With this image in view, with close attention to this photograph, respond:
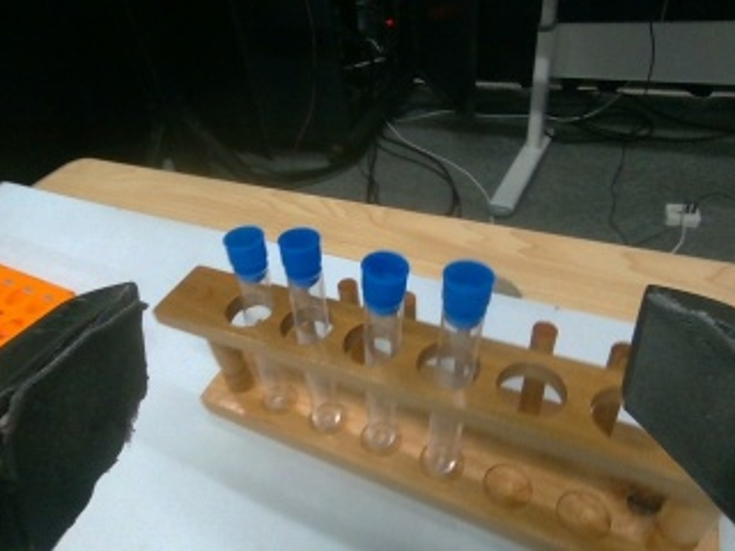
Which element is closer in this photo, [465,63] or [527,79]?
[465,63]

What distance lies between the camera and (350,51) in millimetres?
1683

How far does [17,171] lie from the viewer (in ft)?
3.815

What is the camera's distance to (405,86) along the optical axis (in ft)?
6.692

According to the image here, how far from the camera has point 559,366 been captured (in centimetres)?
18.0

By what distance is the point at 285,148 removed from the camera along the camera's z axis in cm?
163.5

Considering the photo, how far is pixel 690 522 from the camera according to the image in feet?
0.588

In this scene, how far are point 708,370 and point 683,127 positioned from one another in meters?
1.926

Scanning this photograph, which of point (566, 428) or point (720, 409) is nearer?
point (720, 409)

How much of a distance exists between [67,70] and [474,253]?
4.383 ft

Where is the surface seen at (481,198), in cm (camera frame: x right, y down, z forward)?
(33.5, -23.0, 151.7)

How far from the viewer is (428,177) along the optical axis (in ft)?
5.377

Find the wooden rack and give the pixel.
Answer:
(442, 423)

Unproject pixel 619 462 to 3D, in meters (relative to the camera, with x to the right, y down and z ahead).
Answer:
(0.075, 0.057, 0.156)

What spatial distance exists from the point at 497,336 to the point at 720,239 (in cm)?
123.6

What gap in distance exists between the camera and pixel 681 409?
0.260 feet

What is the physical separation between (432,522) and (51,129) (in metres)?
1.409

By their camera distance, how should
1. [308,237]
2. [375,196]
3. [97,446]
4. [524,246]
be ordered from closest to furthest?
[97,446]
[308,237]
[524,246]
[375,196]
